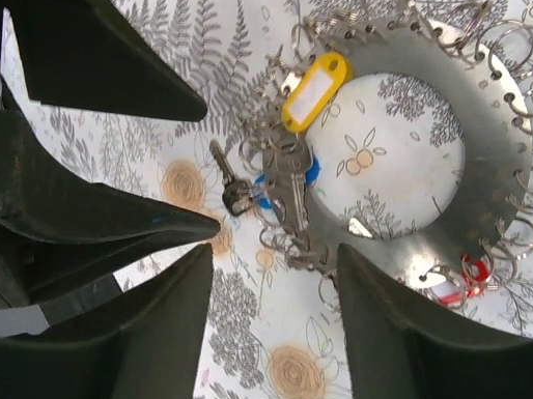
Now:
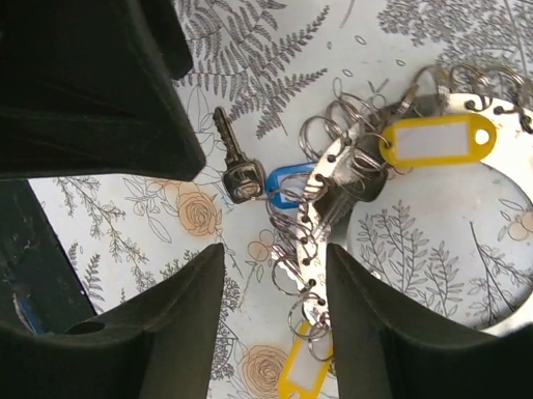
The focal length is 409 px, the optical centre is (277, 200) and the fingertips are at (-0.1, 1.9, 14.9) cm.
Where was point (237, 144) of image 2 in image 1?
[230, 168]
